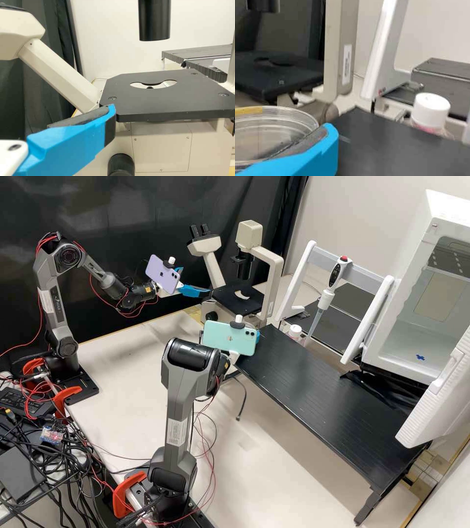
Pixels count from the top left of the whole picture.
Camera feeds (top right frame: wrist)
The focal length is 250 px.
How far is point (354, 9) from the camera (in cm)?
30.4
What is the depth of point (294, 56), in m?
0.491
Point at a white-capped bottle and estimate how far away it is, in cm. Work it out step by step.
Location: (431, 112)
Opposite edges: (412, 108), (447, 116)
Span in the image = sqrt((447 - 412)**2 + (116 - 108)**2) = 36 px
Real span ~ 3.8 cm
Distance = focal length * real span / span in the image = 250 * 3.8 / 36 = 26.4 cm
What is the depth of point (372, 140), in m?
0.237
